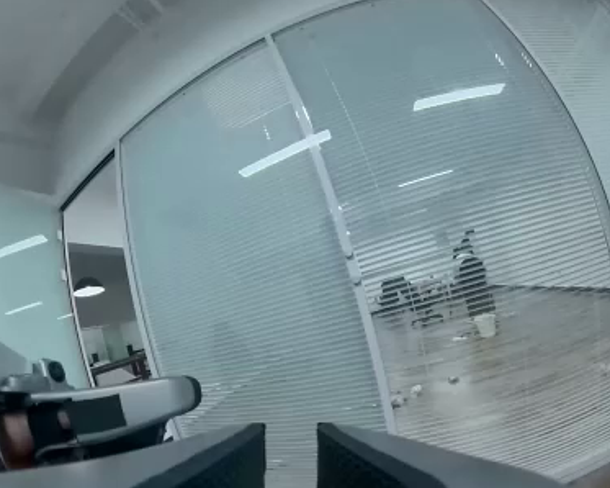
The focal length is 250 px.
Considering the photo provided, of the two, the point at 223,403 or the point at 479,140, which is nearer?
the point at 479,140

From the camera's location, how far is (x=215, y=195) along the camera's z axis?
111.6cm

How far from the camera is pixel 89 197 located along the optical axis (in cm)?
169.9

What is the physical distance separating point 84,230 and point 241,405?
228.0 cm

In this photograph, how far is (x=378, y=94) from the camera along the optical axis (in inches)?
38.46

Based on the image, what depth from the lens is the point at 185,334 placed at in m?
1.054

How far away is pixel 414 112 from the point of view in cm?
92.4

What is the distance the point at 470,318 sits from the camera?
747 mm

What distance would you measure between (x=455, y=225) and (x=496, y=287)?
10.13 inches

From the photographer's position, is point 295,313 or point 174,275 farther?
point 174,275

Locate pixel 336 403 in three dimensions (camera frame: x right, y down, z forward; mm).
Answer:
(131, 609, 822)

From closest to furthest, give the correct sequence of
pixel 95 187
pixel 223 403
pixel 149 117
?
pixel 223 403, pixel 149 117, pixel 95 187

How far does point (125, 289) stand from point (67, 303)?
3.171 feet

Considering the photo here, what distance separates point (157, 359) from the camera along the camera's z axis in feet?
3.553

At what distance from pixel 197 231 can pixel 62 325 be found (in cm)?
147.6

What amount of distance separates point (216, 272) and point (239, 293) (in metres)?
0.151

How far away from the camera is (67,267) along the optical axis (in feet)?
5.044

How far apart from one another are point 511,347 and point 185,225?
1.449m

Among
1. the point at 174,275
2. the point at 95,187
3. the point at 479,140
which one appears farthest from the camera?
the point at 95,187

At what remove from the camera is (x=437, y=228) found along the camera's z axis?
0.837 m

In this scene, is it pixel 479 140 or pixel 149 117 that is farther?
pixel 149 117

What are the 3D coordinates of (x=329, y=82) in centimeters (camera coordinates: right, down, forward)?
(11.1, -70.9, 104.6)

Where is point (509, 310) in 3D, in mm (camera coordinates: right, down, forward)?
(718, 189, 713)
